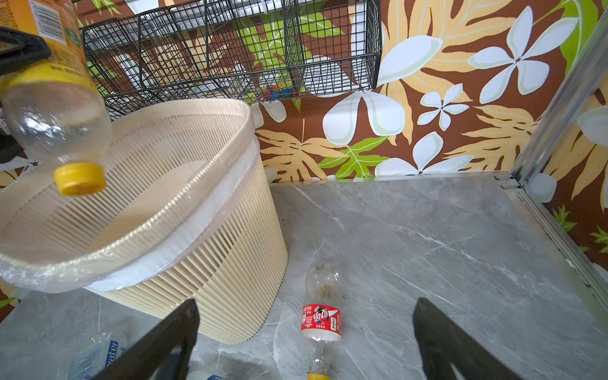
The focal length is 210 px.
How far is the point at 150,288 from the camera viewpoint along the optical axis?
188 mm

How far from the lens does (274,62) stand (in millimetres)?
436

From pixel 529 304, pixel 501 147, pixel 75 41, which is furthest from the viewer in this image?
pixel 501 147

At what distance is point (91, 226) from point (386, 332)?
1.515 ft

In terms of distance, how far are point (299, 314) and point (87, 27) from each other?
63.0cm

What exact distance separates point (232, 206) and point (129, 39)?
1.389ft

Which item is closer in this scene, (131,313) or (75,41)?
(75,41)

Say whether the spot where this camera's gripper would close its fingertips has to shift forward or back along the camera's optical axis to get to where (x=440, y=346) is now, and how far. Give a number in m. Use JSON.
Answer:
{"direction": "back", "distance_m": 0.022}

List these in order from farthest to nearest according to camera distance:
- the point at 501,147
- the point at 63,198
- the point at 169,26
1. the point at 501,147
2. the point at 169,26
3. the point at 63,198

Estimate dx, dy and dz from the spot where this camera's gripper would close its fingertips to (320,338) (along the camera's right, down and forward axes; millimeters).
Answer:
(25, 149, 211)

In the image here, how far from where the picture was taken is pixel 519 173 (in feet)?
1.677

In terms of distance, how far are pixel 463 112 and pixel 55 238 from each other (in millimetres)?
702

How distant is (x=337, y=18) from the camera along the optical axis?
37.5 cm

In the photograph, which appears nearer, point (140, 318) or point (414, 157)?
point (140, 318)

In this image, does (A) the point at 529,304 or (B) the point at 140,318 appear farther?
(B) the point at 140,318

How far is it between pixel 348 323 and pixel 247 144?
31.1 cm

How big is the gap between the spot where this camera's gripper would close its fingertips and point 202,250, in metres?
0.150

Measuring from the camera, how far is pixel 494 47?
1.230ft

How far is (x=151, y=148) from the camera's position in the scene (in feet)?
1.186

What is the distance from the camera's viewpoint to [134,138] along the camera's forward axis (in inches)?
13.42

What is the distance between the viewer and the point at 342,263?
42.4 centimetres

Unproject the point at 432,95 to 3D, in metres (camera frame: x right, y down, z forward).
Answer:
(0.267, -0.180, 0.440)

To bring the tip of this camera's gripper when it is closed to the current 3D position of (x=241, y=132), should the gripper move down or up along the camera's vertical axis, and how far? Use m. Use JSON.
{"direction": "up", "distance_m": 0.107}

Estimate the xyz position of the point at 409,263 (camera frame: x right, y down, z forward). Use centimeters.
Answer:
(19.9, 13.2, 40.1)

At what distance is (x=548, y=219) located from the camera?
43.4 cm

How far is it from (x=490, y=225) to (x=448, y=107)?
24.0 centimetres

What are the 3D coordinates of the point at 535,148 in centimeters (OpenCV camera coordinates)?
(50.8, -8.3, 46.7)
